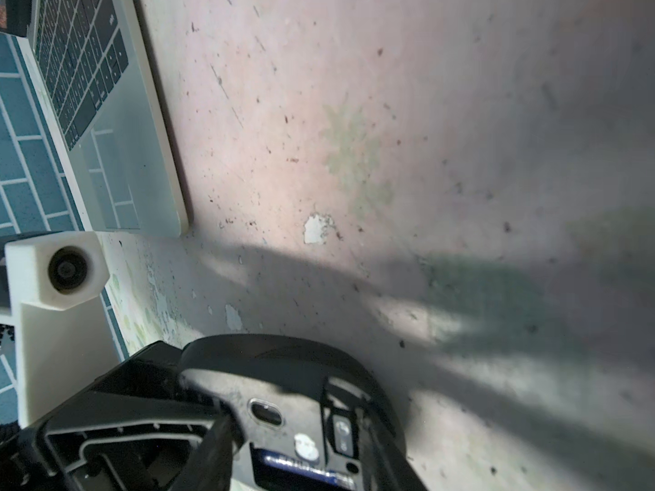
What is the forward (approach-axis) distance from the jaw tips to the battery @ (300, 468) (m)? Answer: 0.006
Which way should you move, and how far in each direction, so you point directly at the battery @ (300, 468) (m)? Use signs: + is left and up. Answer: (-0.004, -0.028)
